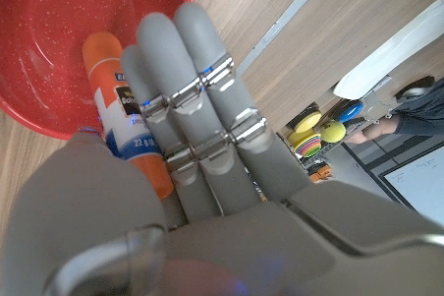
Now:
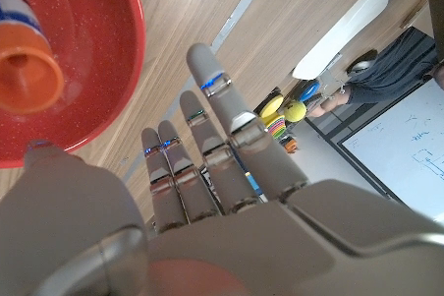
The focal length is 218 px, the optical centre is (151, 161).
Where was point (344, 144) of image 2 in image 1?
[387, 177]
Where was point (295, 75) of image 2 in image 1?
[336, 92]
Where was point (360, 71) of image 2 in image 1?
[412, 97]
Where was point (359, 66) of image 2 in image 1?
[411, 92]
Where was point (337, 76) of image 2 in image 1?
[384, 100]
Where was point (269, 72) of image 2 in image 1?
[308, 84]
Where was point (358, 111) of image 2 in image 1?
[406, 143]
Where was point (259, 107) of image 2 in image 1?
[293, 122]
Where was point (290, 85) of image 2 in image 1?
[330, 102]
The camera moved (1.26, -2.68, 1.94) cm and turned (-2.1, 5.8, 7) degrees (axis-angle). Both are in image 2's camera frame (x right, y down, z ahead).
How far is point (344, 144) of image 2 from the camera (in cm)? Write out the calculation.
Match in image 1: (387, 177)
Lens distortion: small
With the camera's turn undone = (387, 177) rotated by (2.1, -5.8, -7) degrees = (343, 143)
Shift in x = 343 − 344 = -1 px, too small to triangulate
Estimated depth ≈ 152.6 cm
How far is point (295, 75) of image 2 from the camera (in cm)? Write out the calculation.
Match in image 1: (336, 92)
Lens distortion: small, but non-square pixels can throw off triangulation
Estimated depth ≈ 54.0 cm
